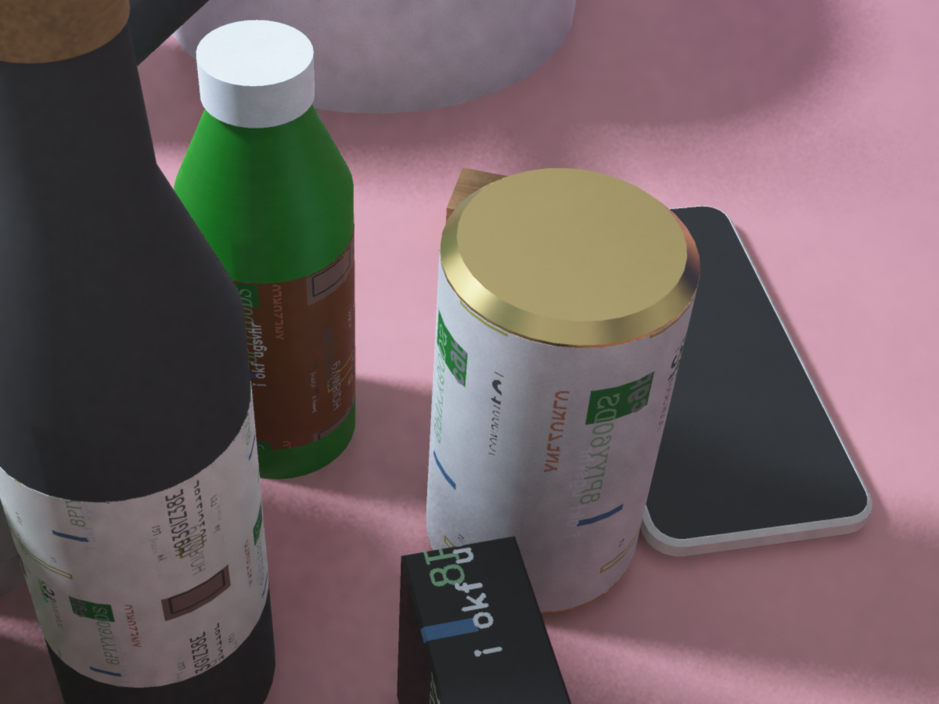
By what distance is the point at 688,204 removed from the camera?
548 mm

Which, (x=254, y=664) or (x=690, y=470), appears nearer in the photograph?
(x=254, y=664)

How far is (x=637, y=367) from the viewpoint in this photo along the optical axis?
0.334 metres

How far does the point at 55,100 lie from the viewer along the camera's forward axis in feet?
0.765

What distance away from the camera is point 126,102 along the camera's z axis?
0.244 metres

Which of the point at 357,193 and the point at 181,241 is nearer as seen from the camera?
the point at 181,241

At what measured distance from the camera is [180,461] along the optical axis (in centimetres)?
28.7

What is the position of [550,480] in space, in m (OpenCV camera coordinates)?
(0.021, 0.034, 0.360)

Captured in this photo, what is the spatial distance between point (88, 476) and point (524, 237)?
12.4 centimetres

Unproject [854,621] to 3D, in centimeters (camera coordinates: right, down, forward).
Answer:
(11.7, 8.2, 41.4)

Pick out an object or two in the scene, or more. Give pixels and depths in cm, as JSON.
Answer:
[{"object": "can", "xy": [555, 371], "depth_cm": 33.0}]

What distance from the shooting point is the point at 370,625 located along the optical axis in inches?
15.89

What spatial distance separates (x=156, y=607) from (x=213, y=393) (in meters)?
0.064

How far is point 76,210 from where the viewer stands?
0.817ft

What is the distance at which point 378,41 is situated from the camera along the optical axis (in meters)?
0.552

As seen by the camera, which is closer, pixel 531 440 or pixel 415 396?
pixel 531 440

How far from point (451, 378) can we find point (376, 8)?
0.777ft

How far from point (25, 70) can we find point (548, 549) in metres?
0.208
